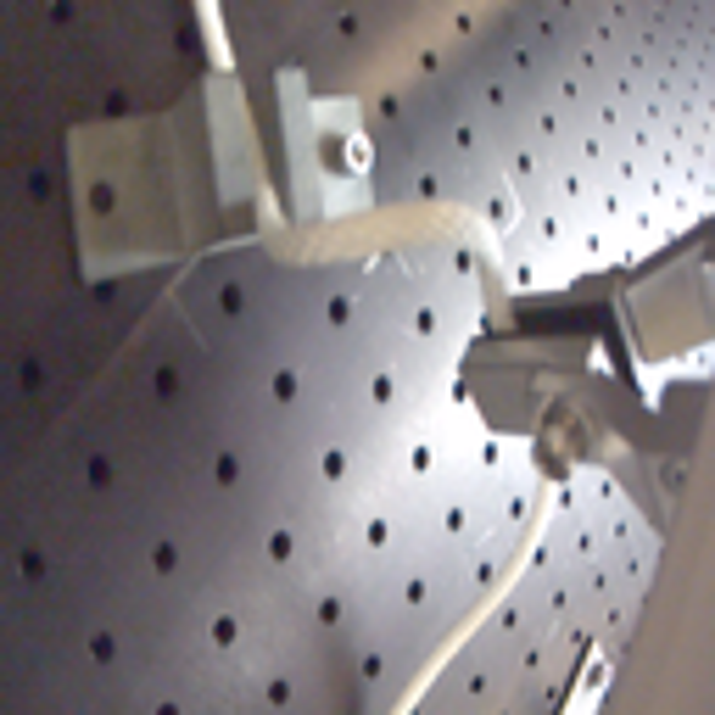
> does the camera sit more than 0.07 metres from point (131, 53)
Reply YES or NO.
YES
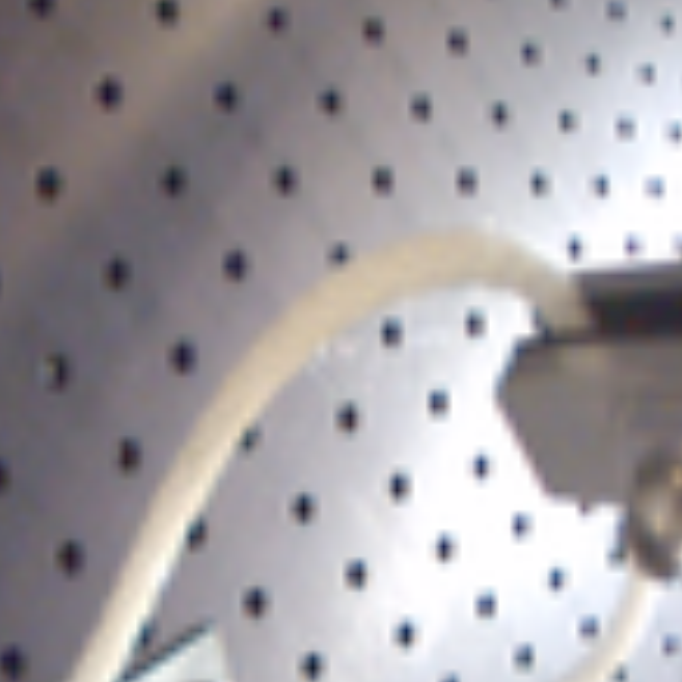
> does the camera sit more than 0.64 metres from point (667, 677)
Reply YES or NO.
NO
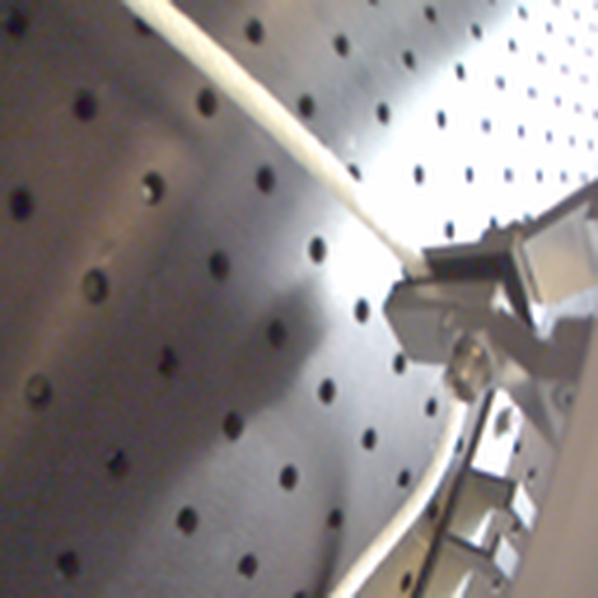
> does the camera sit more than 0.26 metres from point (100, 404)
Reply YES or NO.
NO
